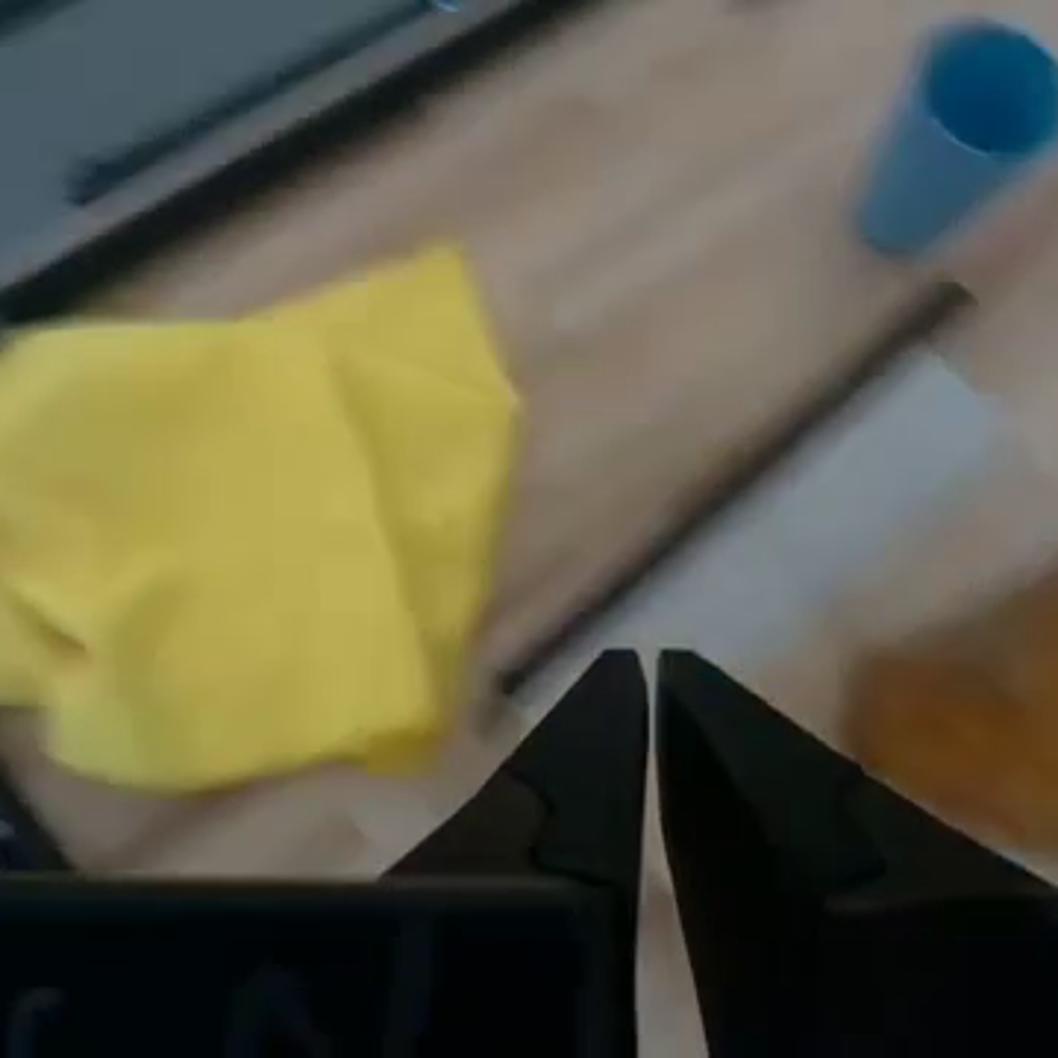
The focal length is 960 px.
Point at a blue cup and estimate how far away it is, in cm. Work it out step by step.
Position in the image: (983, 116)
Endpoints: (906, 95), (1002, 190)
Size in pixels = √((1002 - 906)² + (190 - 95)²) = 135 px
Actual size ≈ 6.3 cm
Depth = focal length · actual size / size in pixels = 960 · 6.3 / 135 = 44.8 cm
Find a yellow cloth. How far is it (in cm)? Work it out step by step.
Position in the image: (166, 515)
Endpoints: (136, 325), (228, 780)
Size in pixels = √((228 - 136)² + (780 - 325)²) = 464 px
Actual size ≈ 21.3 cm
Depth = focal length · actual size / size in pixels = 960 · 21.3 / 464 = 44.1 cm
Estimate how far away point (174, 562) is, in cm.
42.8
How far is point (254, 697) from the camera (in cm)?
41.8
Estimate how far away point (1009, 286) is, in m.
0.530
